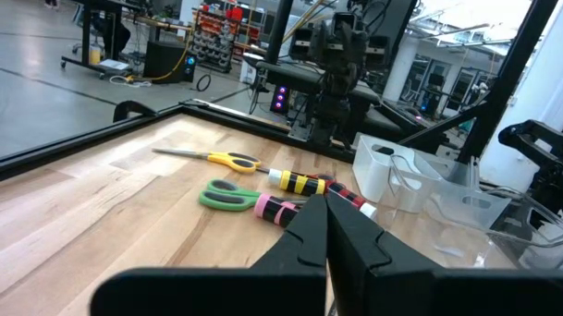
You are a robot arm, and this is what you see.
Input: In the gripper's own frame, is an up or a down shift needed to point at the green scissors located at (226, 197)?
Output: Go down.
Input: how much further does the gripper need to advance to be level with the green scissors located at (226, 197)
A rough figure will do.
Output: 28 centimetres more.
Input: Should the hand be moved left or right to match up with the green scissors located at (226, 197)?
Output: I'd say left.
